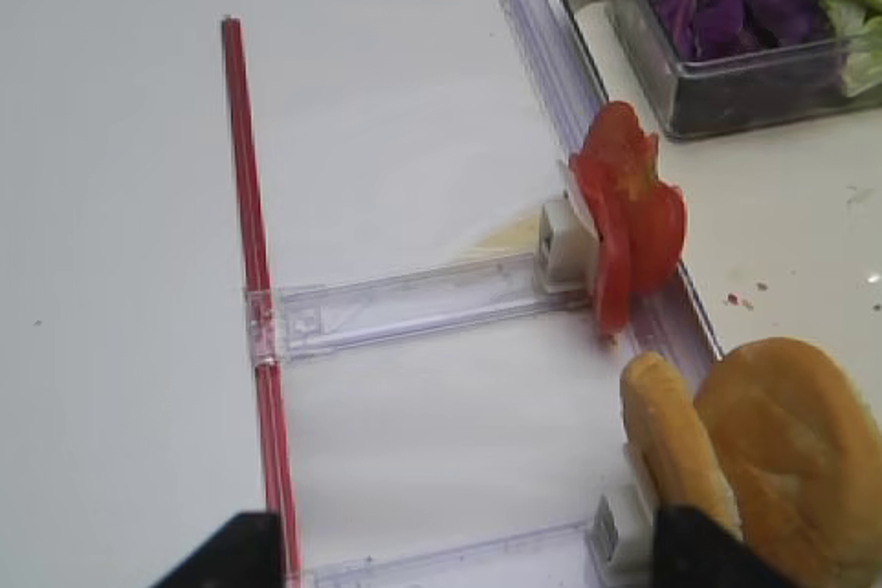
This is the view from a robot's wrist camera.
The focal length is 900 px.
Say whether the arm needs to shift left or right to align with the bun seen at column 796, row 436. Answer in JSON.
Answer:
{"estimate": "right"}
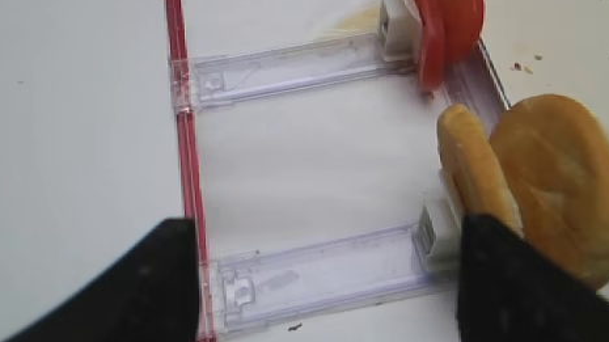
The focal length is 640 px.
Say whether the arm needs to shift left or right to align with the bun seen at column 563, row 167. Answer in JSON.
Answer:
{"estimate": "right"}
